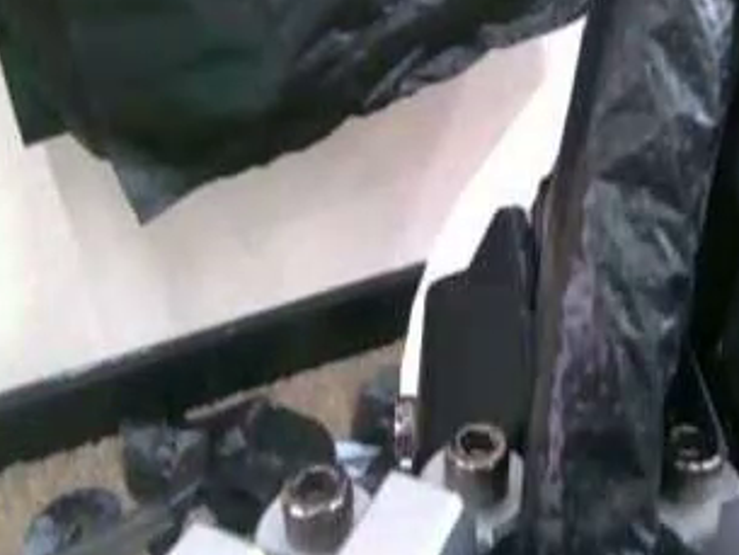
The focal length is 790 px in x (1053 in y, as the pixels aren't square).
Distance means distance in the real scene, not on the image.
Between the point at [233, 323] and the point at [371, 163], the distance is 134mm.
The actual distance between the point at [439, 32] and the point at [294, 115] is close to 86mm.
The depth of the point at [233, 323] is 585mm.
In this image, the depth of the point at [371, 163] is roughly 559mm.
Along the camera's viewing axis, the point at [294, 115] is 397mm out.
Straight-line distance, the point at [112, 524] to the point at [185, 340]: 103mm.
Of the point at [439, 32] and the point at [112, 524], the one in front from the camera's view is the point at [439, 32].
